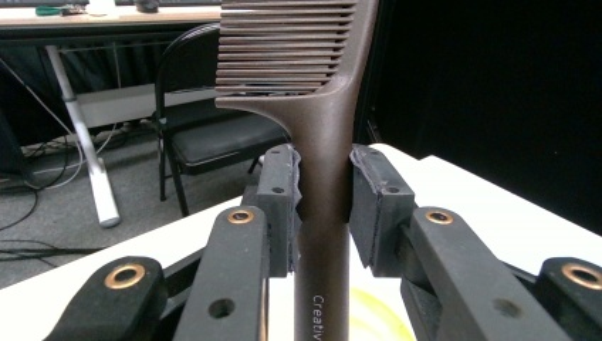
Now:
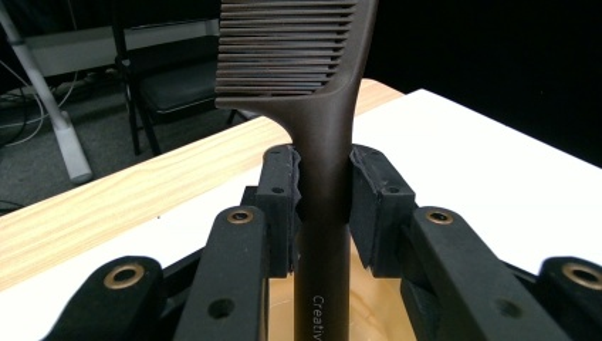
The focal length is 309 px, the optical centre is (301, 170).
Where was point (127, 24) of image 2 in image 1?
[168, 88]
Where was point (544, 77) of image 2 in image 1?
[556, 138]
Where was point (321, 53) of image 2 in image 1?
moved
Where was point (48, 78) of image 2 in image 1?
[91, 129]
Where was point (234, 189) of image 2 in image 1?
hidden
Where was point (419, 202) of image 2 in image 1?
hidden
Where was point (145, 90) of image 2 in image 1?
[177, 144]
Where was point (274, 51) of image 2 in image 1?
moved
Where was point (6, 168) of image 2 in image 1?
[43, 210]
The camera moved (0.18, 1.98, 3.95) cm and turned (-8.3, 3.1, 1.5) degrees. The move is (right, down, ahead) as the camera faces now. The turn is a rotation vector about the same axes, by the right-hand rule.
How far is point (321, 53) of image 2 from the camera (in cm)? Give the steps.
In image 1: it moved, so can't triangulate
Estimated depth ≈ 9.6 cm
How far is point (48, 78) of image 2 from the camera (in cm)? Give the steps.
In image 1: (91, 129)
Lens distortion: small
Without the rotation = (91, 129) rotated by (8.3, -3.1, -1.5) degrees = (57, 86)
Parallax in x = 57 - 48 = 9 px, too small to triangulate
Estimated depth ≈ 121.8 cm
